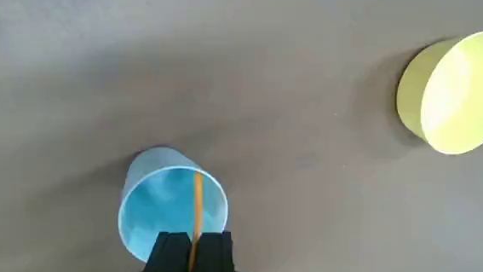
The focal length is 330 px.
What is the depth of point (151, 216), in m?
0.285
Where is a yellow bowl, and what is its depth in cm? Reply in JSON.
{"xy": [441, 89], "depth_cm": 35.8}
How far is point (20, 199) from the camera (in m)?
0.276
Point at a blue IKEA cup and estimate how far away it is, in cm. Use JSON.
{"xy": [158, 205], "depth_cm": 29.8}
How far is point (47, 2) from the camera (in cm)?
23.7
